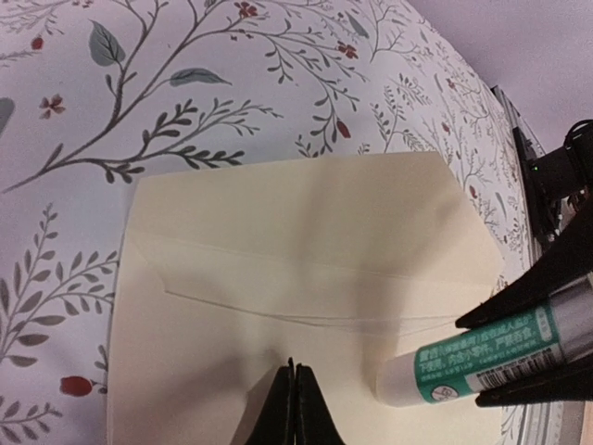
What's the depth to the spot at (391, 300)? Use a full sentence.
The estimated depth of the spot at (391, 300) from the camera is 13.3 centimeters.

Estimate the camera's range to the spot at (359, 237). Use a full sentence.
Seen from the camera, the spot at (359, 237) lies at a depth of 12.8 centimeters.

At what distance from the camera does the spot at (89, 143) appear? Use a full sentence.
The spot at (89, 143) lies at roughly 9.0 centimeters from the camera.

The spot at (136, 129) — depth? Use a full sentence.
From the look of it, the spot at (136, 129) is 10.1 centimeters from the camera.

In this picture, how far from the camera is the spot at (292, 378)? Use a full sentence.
The distance from the camera to the spot at (292, 378) comes out to 8.3 centimeters.

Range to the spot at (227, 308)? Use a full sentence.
The spot at (227, 308) appears at a camera distance of 9.6 centimeters.

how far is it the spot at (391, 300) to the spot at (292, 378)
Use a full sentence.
From the spot at (391, 300) to the spot at (292, 378) it is 6.7 centimeters.

